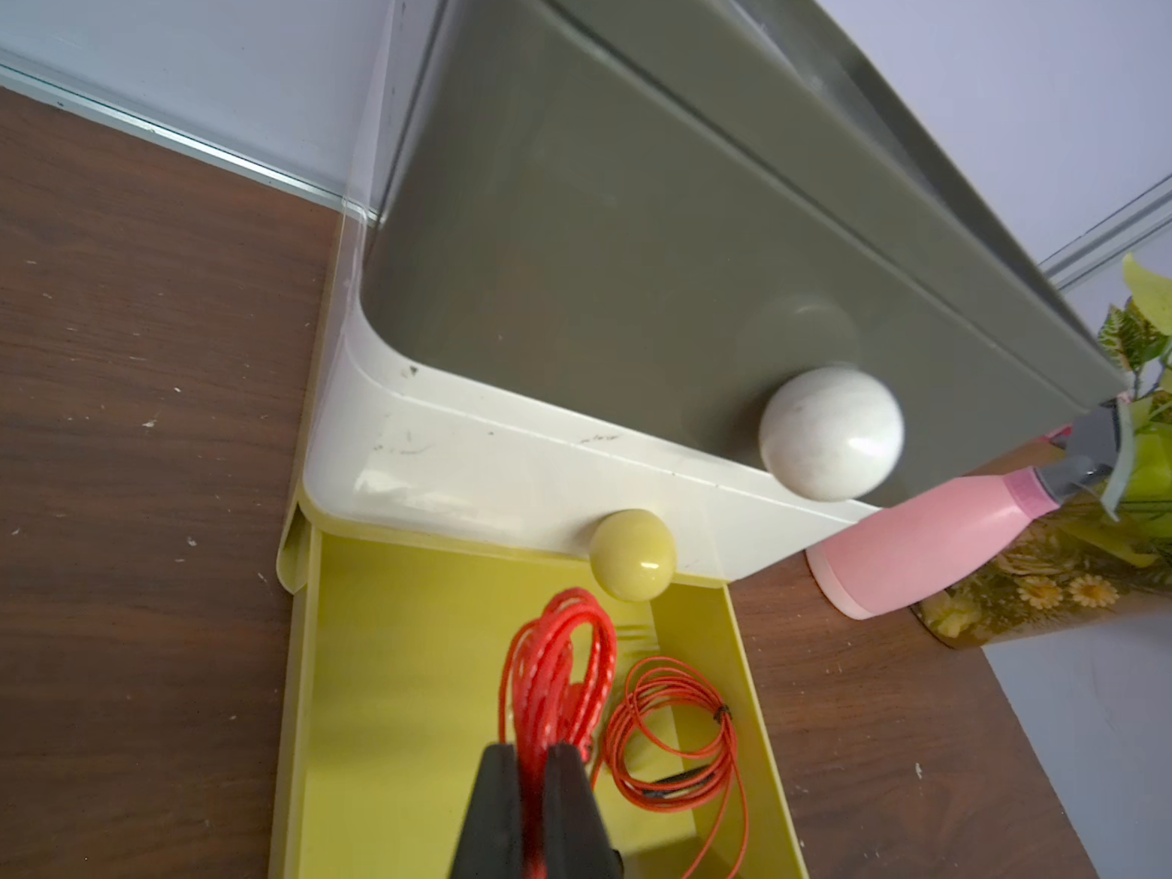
the yellow knob at [632, 545] breadth (millimetres) ... 27
farther of the white knob at [832, 423] and the yellow knob at [632, 545] ... yellow knob
